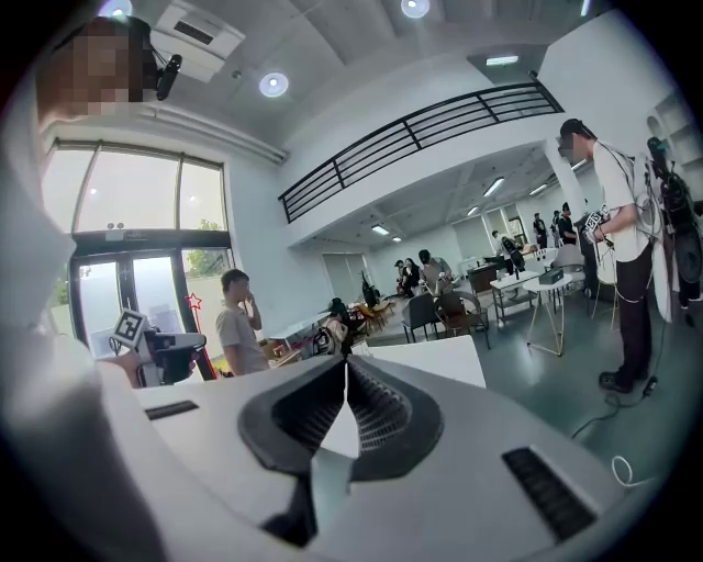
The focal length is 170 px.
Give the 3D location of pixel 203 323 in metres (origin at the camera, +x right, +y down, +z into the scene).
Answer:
(-2.350, 0.744, 2.100)

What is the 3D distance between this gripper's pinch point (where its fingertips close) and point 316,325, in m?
3.390

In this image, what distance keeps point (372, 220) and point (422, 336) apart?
3026 mm

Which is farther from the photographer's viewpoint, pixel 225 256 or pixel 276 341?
pixel 225 256

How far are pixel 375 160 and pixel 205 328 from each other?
406.6 cm

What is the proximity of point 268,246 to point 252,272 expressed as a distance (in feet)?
2.303

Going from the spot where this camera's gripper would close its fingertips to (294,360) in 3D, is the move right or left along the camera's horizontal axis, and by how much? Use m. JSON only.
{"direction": "left", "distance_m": 0.759}

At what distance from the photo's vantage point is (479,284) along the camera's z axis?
3.745m

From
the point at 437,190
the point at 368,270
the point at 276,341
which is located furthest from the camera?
the point at 368,270

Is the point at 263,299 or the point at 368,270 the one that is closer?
the point at 263,299

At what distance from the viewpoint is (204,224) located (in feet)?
8.188

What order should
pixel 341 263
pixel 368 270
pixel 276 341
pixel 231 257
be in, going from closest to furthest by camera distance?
1. pixel 276 341
2. pixel 231 257
3. pixel 341 263
4. pixel 368 270

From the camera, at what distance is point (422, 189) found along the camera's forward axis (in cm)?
308.0

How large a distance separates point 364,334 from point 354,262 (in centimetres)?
279.7

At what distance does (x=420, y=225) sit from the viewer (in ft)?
17.619

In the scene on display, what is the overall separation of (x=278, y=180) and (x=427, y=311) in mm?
4520

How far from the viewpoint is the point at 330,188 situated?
310.6cm

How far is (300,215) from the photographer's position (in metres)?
3.553

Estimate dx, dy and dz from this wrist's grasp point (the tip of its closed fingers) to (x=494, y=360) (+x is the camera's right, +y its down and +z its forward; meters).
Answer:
(1.546, 0.839, 1.215)

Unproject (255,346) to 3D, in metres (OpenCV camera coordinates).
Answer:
(-0.669, 0.490, 1.028)

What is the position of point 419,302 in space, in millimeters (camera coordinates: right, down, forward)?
(811, 300, 1861)

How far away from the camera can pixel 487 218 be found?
4.446m

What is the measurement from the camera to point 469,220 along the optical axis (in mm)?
4724

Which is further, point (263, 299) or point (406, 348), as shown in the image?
point (263, 299)

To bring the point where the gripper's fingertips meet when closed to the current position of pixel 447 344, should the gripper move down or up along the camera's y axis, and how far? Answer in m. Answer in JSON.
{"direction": "down", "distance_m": 0.303}

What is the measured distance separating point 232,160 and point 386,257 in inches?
218.56

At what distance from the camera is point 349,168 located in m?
2.878
